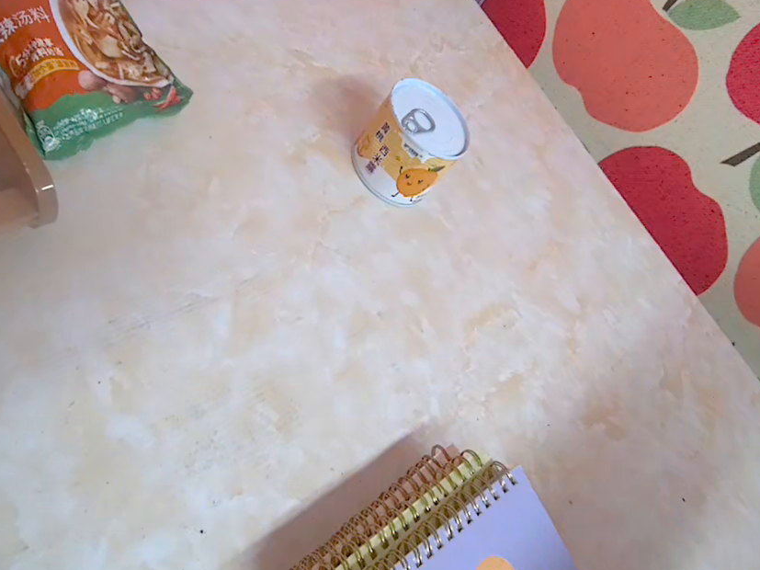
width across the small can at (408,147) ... 6.5 centimetres.
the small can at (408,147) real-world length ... 9.4 centimetres.
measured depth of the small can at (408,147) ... 46.6 centimetres.
